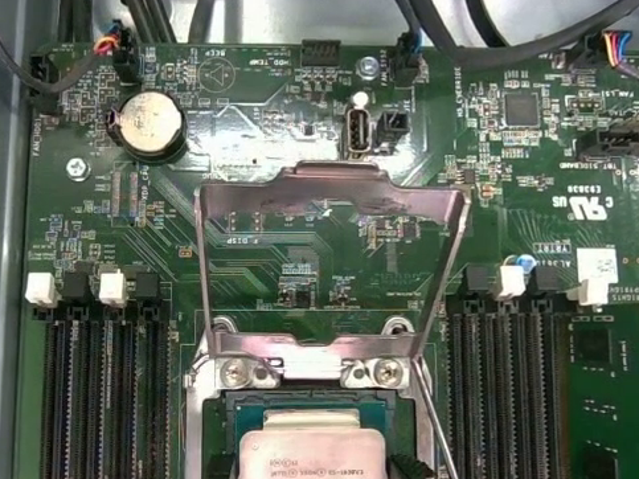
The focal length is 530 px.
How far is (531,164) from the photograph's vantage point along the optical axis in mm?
181

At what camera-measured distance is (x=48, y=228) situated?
16.2cm

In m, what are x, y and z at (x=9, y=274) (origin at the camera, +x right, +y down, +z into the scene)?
(-0.095, 0.011, 0.153)

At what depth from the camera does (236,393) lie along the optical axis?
0.153m

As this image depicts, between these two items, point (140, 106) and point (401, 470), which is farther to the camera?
point (140, 106)

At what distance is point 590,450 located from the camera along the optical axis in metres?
0.150

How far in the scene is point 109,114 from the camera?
16.3cm

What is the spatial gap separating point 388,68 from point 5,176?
12.8 centimetres

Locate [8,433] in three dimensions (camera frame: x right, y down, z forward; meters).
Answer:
(-0.093, 0.058, 0.147)

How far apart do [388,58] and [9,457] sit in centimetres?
17.5

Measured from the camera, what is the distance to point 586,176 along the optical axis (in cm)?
18.3

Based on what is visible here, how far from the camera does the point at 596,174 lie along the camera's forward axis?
0.183 metres

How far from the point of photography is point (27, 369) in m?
0.151

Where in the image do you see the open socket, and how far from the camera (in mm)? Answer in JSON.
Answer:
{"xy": [263, 396], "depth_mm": 153}

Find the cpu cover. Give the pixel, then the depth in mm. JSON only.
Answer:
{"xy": [324, 197], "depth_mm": 167}

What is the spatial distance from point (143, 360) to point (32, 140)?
8.0 centimetres

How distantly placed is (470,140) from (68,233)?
5.30 inches

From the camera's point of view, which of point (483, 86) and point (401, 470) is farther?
point (483, 86)

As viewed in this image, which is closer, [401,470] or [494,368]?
[401,470]
